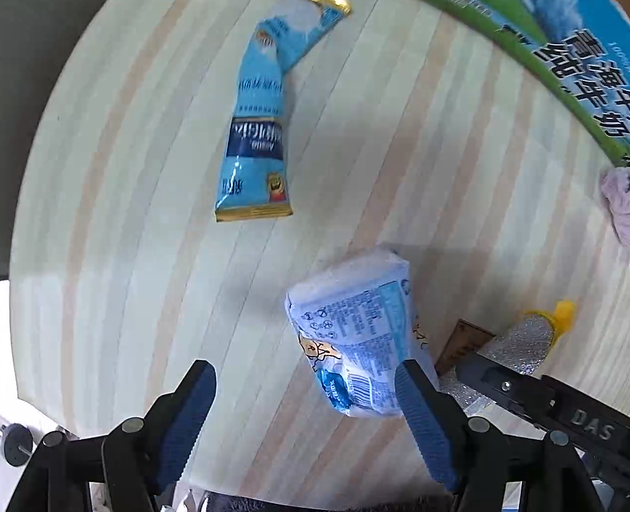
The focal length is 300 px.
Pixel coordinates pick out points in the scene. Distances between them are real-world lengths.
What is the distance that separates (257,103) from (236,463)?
0.284m

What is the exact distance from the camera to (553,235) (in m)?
0.214

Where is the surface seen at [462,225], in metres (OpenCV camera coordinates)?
(0.108, -0.024, 0.204)

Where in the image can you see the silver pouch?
(514,349)

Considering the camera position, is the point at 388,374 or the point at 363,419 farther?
the point at 363,419

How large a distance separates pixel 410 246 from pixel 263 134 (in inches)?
4.75

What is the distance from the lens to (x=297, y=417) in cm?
21.6

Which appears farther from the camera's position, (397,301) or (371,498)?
(371,498)

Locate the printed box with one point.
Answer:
[573,50]

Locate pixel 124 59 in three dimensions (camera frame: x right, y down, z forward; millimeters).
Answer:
(-145, -158, 164)

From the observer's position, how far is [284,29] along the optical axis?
168mm

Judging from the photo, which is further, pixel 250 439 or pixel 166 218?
pixel 250 439

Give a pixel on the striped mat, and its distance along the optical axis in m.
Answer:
(115, 222), 0.183 m

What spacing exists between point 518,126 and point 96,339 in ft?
1.286

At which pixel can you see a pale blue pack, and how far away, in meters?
[354,336], 0.153 meters

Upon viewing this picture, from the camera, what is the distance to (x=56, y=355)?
0.191 meters

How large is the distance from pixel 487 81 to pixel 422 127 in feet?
0.282

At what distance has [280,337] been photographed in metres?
0.205

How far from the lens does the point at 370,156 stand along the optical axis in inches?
7.56

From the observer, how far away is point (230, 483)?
0.730 ft

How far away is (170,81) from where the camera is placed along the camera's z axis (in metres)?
0.172
